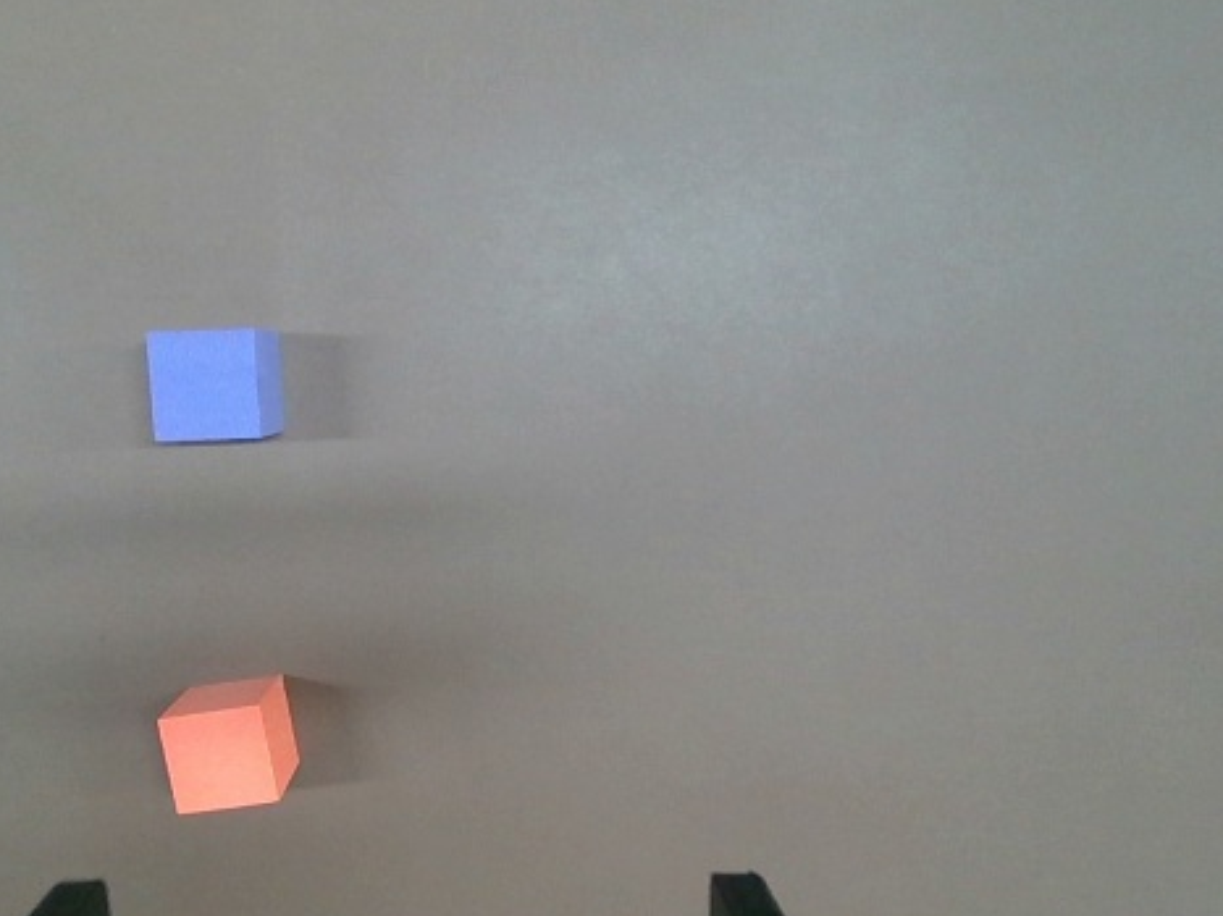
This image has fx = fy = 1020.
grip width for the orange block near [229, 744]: 76 mm
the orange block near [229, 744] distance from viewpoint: 591 mm
